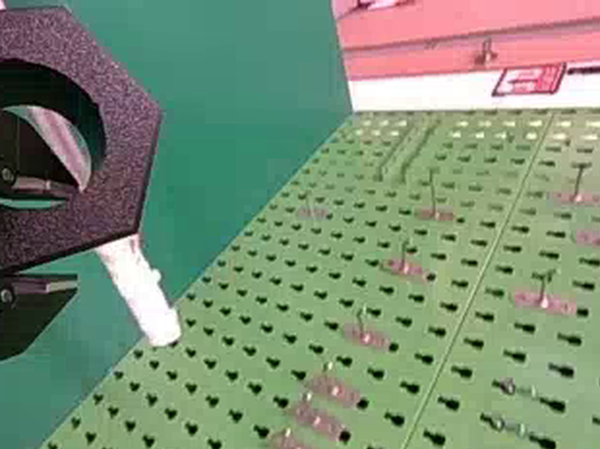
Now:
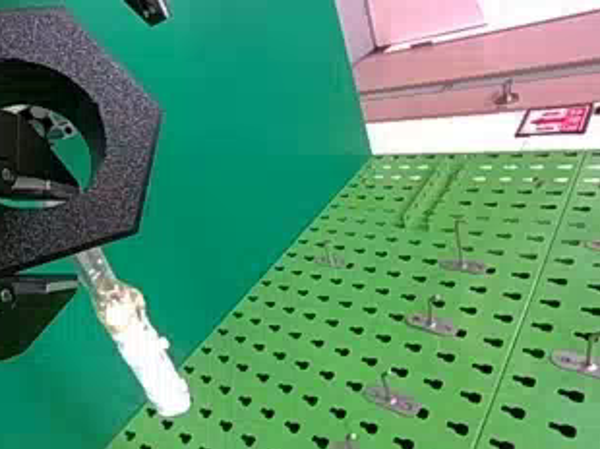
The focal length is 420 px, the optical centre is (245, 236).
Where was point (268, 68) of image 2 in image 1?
[251, 18]
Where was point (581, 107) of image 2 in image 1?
[555, 67]
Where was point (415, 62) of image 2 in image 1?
[398, 20]
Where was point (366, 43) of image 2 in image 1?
[351, 0]
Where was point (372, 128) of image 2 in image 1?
[354, 86]
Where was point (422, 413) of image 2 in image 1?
[393, 347]
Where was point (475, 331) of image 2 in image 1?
[443, 275]
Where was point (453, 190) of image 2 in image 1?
[430, 146]
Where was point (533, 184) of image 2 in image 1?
[504, 140]
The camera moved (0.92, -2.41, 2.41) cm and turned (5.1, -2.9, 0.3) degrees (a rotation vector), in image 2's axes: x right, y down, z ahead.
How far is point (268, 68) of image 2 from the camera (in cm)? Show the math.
In image 1: (251, 18)
Lens distortion: small
With the camera's turn undone = (251, 18) rotated by (-5.1, 2.9, -0.3) degrees = (271, 63)
Shift in y = 63 - 68 = -5 px, too small to triangulate
Depth ≈ 88.9 cm
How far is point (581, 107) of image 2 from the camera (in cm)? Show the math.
In image 1: (555, 67)
Lens distortion: small
With the camera's turn undone = (555, 67) rotated by (-5.1, 2.9, -0.3) degrees = (578, 102)
Shift in y = 102 - 107 = -5 px, too small to triangulate
Depth ≈ 128.2 cm
